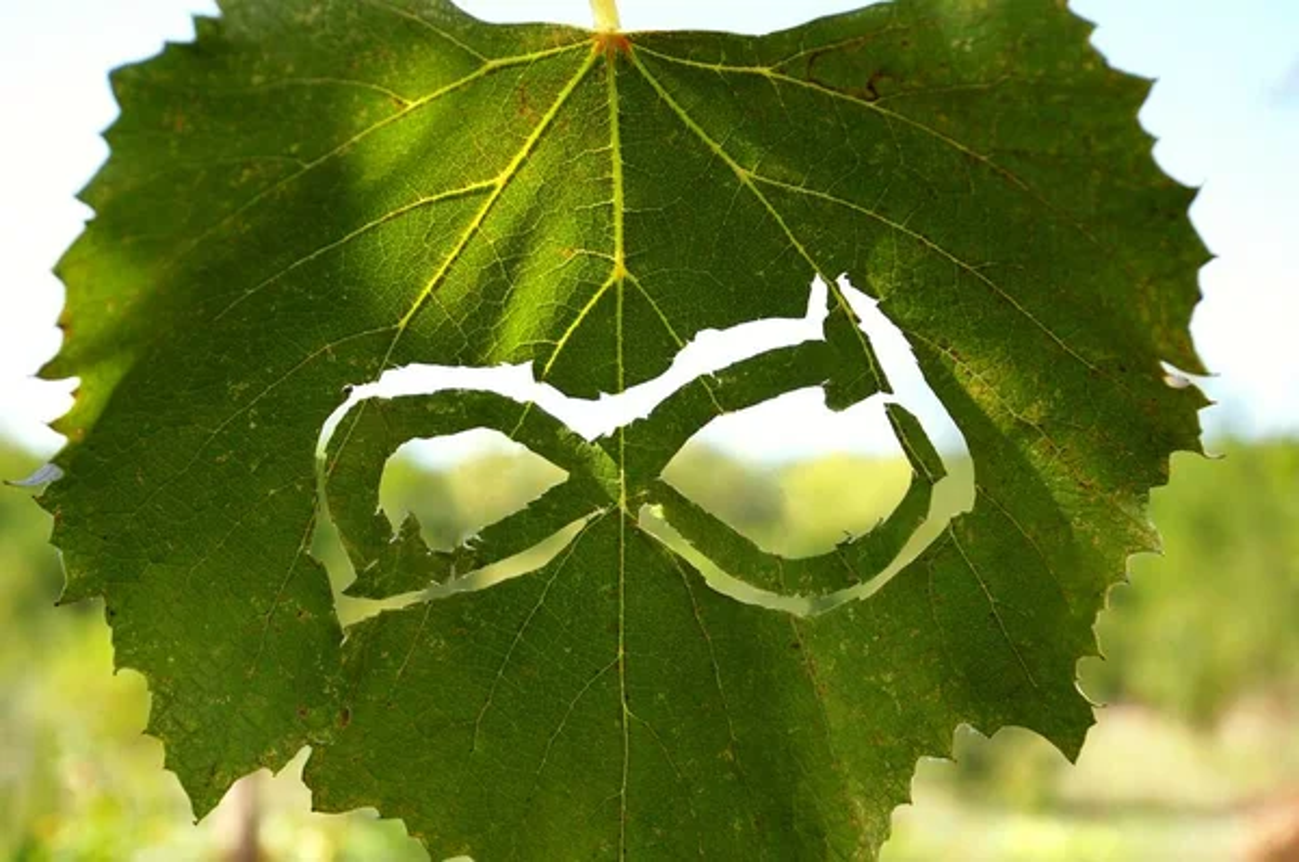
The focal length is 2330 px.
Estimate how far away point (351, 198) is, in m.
0.245
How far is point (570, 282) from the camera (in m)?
0.256
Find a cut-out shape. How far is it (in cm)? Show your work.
Location: (639, 471)
Endpoints: (327, 490), (932, 451)
Apparent span = sqrt((932 - 327)^2 + (490 - 451)^2) = 606 px
Actual span ≈ 6.8 cm
Distance from the camera = focal length * actual span / apparent span = 2330 * 6.8 / 606 = 26.1 cm
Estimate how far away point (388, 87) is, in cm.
24.4
